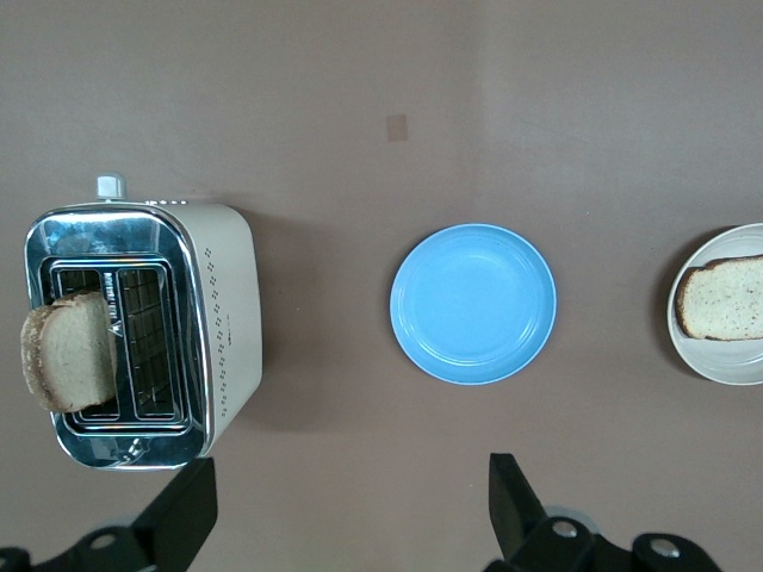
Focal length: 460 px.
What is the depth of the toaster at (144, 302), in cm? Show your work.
Physical size ≈ 24.4 cm
Edges: (135, 203), (159, 467)
Size in pixels = √((159 − 135)² + (467 − 203)²) = 265 px
Depth = focal length × physical size / size in pixels = 460 × 24.4 / 265 = 42.4 cm
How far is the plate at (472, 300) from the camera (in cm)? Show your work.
Physical size ≈ 19.8 cm
Edges: (390, 304), (556, 304)
Size in pixels = 556 − 390 = 166 px
Depth = focal length × physical size / size in pixels = 460 × 19.8 / 166 = 54.9 cm
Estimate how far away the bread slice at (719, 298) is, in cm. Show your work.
Physical size ≈ 9.9 cm
Edges: (719, 259), (719, 340)
Size in pixels = 340 − 259 = 81 px
Depth = focal length × physical size / size in pixels = 460 × 9.9 / 81 = 56.2 cm
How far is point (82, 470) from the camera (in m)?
0.635
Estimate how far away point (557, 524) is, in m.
0.106
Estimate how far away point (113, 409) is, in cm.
42.2
